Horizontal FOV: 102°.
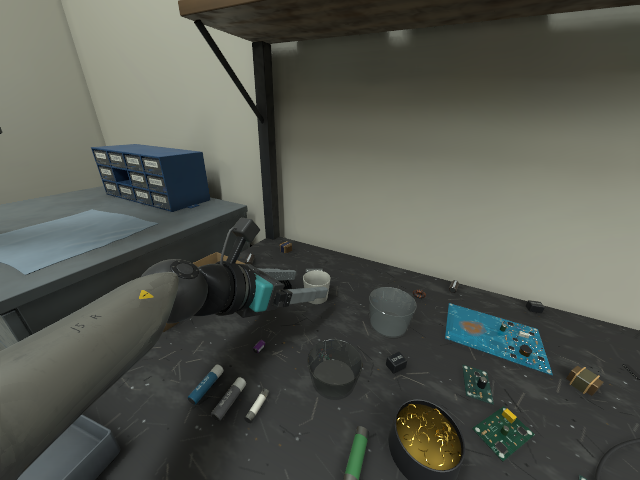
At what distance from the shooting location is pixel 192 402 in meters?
0.316

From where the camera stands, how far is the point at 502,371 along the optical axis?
372mm

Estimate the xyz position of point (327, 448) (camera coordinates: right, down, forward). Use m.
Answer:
(0.008, 0.225, 0.280)

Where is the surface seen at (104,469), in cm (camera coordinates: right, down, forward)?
(-21.5, 22.9, 25.9)

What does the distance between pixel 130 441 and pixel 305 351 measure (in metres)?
0.221

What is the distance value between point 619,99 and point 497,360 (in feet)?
1.385

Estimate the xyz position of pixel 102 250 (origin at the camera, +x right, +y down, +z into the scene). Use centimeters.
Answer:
(-41.5, 2.0, 49.6)

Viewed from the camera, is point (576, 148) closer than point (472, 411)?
No

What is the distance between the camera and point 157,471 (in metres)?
0.258

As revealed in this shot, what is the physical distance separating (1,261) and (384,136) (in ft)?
2.423

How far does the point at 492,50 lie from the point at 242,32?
43.9cm

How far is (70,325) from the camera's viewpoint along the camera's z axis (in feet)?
0.581

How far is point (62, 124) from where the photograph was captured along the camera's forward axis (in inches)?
36.03

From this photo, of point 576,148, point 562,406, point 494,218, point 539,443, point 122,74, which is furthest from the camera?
point 122,74

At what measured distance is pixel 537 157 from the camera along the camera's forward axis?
44.6cm

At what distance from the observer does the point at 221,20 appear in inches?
16.84

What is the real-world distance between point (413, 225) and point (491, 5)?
0.370 meters

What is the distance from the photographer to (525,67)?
1.351ft

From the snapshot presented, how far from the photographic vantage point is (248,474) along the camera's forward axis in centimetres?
25.8

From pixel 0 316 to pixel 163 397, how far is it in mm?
283

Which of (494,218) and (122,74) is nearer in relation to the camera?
(494,218)

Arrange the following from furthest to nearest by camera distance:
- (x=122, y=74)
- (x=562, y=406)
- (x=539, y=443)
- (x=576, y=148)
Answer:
(x=122, y=74) → (x=576, y=148) → (x=562, y=406) → (x=539, y=443)

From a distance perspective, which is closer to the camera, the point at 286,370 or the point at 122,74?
the point at 286,370
